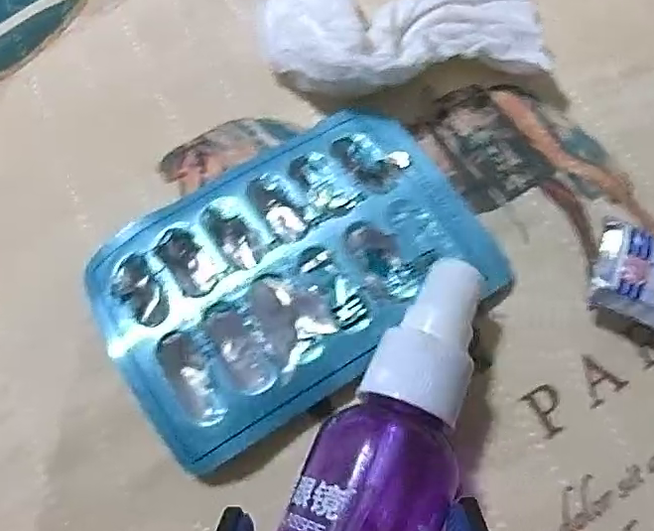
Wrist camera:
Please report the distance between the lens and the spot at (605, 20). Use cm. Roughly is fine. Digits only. 19
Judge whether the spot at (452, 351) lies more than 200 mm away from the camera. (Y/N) N.
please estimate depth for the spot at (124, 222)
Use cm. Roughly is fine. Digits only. 17
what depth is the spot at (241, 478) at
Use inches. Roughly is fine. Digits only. 5
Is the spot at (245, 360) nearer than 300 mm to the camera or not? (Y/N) Y.
